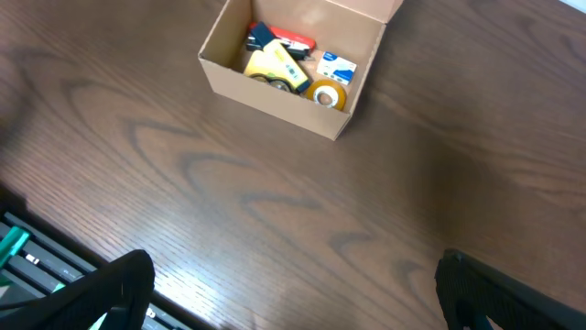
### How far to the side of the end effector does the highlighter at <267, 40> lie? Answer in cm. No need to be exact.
3 cm left

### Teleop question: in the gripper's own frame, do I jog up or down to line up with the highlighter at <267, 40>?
up

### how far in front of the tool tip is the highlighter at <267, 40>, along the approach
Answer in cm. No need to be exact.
38 cm

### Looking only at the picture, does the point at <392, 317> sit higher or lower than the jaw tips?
lower

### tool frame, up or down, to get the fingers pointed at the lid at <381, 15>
up

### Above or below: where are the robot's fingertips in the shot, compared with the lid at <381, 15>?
below

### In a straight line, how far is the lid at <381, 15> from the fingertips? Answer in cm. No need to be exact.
36 cm

